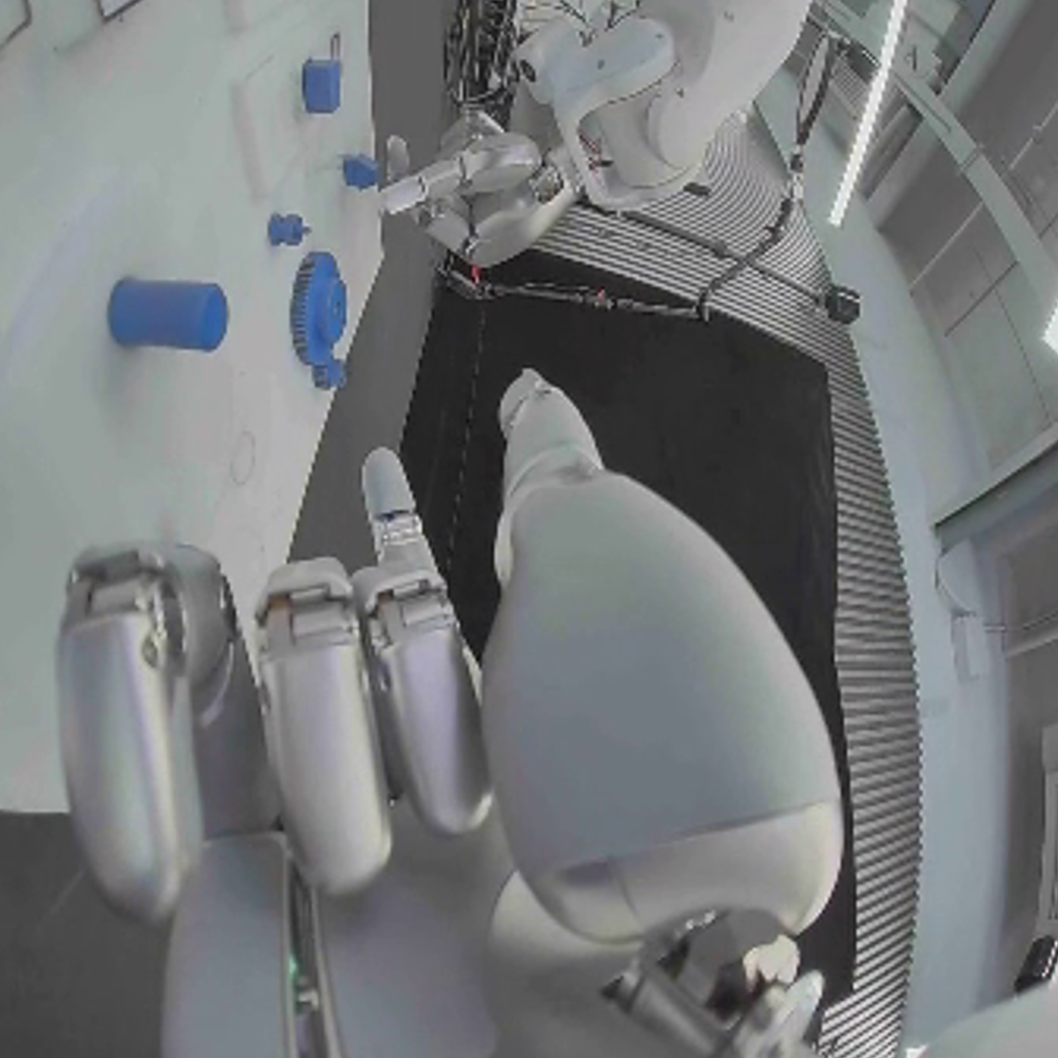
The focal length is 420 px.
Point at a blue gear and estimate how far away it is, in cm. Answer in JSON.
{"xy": [319, 310], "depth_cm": 23.8}
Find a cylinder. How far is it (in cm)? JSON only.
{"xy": [177, 316], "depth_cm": 8.7}
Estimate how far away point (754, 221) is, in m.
1.817
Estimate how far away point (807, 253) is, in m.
1.780
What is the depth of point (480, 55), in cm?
56.2
